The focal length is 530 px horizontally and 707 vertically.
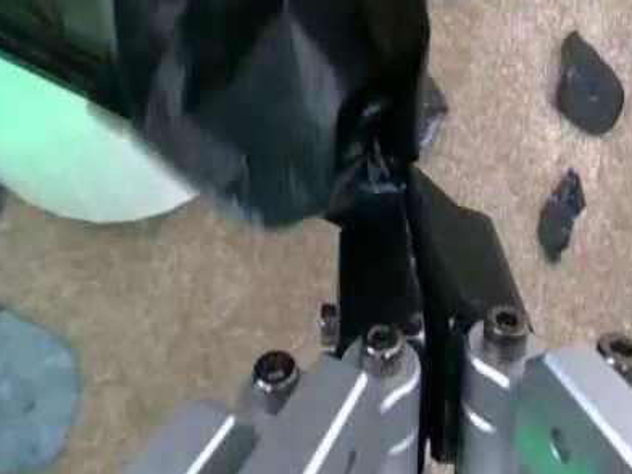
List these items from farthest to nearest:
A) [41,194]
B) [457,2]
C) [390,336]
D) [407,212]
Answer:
[457,2]
[41,194]
[407,212]
[390,336]

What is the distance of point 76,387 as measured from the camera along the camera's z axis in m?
0.294

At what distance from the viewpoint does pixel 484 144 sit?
1.190 feet

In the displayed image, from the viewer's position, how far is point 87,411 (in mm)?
293

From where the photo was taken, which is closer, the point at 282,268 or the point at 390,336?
the point at 390,336

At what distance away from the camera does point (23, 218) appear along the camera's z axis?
0.311 metres

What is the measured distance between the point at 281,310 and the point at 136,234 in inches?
3.64

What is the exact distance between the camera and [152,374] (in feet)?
0.990

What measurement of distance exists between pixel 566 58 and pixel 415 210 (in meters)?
0.330

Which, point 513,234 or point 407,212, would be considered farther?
point 513,234

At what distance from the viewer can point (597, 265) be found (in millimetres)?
356

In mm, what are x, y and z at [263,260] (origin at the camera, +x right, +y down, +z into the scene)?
(-32, 10, 327)

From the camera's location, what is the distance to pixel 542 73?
383 millimetres

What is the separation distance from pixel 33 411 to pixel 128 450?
2.01 inches

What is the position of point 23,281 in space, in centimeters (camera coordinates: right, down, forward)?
(-16.4, 1.8, 30.3)

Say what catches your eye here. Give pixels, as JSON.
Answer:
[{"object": "garbage bag", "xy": [258, 49]}]

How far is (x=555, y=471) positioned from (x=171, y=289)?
0.871ft

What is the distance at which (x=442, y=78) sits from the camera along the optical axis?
369 mm
